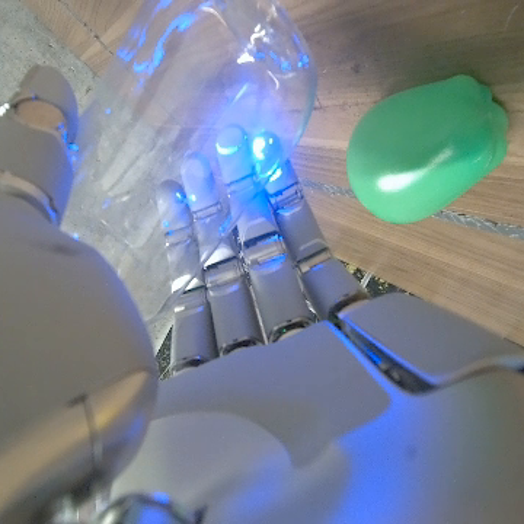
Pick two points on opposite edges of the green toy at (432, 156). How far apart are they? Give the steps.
Actual span ~ 6.2 cm
Opposite edges: (390, 98), (459, 194)
Span in pixels = sqrt((459 - 390)**2 + (194 - 98)**2) = 118 px
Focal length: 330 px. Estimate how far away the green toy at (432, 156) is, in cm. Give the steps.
Depth = focal length * actual span / span in pixels = 330 * 6.2 / 118 = 17.3 cm
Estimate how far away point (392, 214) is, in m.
0.197
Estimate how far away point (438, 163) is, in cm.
16.7
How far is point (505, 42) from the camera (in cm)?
14.6
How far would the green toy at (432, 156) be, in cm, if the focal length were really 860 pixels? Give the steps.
Depth = focal length * actual span / span in pixels = 860 * 6.2 / 118 = 45.2 cm
